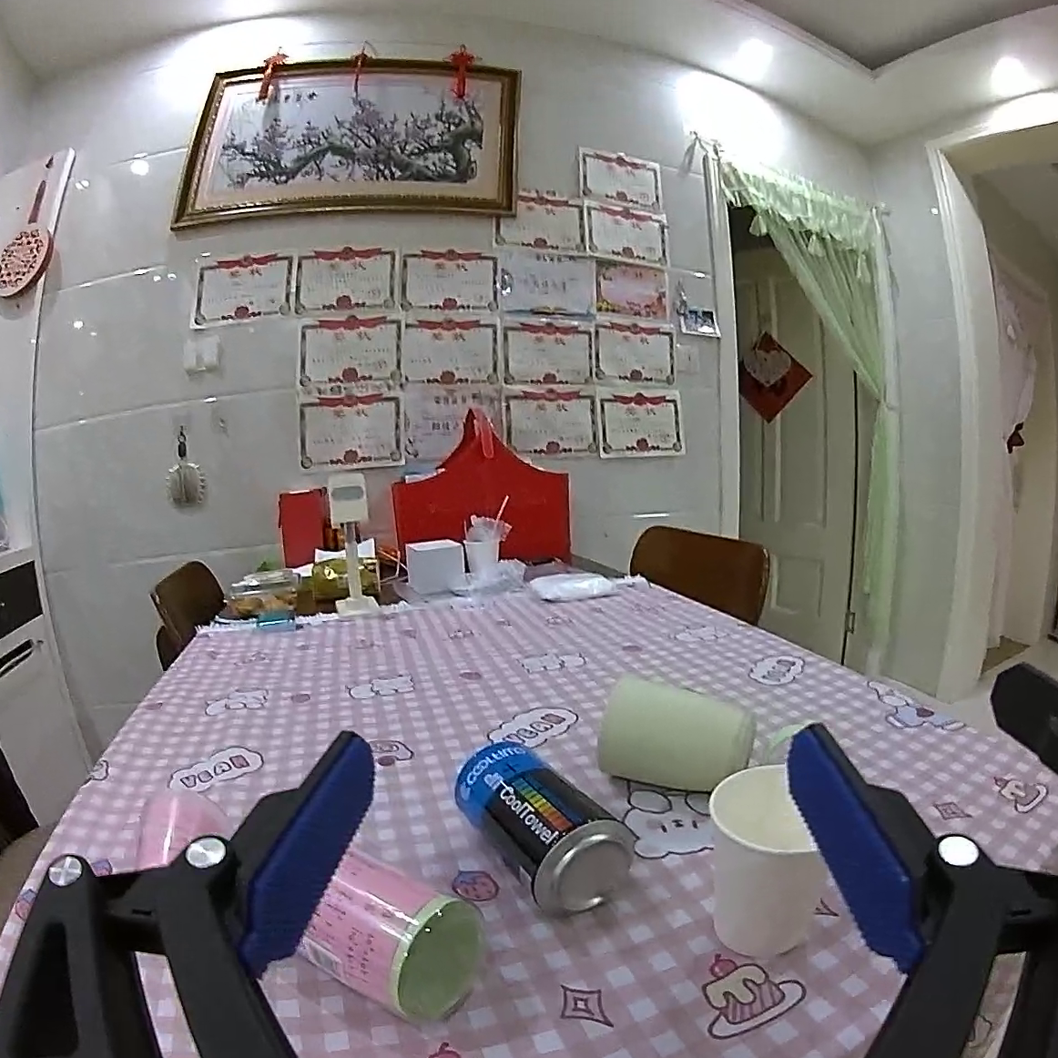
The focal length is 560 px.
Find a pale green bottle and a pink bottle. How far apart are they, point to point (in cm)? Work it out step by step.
Pale green bottle: at (679, 733), depth ~ 37.6 cm
Pink bottle: at (383, 929), depth ~ 19.0 cm
Difference across the image ~ 15.6 cm
Depth difference = 37.6 - 19.0 = 18.6 cm
Straight-line distance = sqrt(difference across the image**2 + depth difference**2) = sqrt(15.6**2 + 18.6**2) = 24.3 cm
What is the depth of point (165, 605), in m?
0.756
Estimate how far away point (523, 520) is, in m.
1.306
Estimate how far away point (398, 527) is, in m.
1.255
